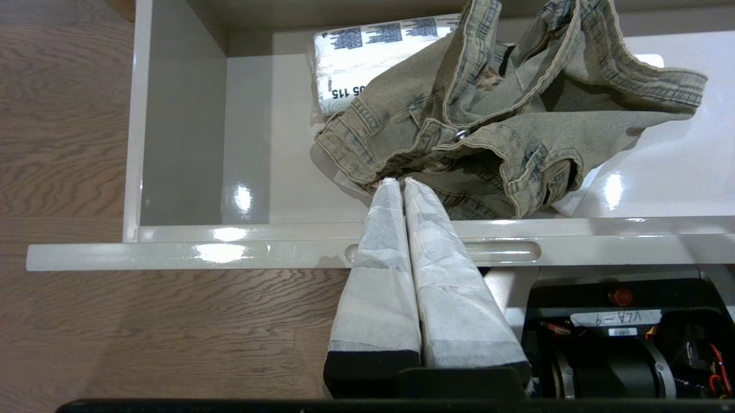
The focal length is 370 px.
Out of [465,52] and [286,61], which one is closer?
[465,52]

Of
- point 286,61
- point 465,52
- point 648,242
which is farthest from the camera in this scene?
point 286,61

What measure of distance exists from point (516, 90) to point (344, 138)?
19.6cm

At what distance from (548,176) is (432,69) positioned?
0.590 ft

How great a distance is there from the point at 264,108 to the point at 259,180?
99mm

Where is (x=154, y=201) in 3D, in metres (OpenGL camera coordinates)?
(-0.205, 0.011, -0.356)

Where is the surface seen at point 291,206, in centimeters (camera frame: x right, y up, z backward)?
(-9.9, 0.8, -48.0)

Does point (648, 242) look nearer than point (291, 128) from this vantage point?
Yes

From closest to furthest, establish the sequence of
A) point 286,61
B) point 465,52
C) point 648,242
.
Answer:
1. point 648,242
2. point 465,52
3. point 286,61

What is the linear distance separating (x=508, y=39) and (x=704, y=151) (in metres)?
0.276

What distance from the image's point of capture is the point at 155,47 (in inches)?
13.95

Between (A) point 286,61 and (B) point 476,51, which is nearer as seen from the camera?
(B) point 476,51

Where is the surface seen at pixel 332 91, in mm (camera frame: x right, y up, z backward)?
(-45, 149, -460)

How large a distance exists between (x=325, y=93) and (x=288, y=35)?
127 millimetres

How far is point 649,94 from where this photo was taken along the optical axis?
37.0 cm

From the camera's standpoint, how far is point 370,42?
46.6 centimetres

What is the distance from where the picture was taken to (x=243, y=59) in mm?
513

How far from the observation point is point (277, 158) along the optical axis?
489mm

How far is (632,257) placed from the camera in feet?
0.750

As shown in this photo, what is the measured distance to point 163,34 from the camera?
369 mm

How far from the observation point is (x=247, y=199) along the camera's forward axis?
484 mm

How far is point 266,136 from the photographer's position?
0.495 metres

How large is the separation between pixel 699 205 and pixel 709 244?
29.2cm
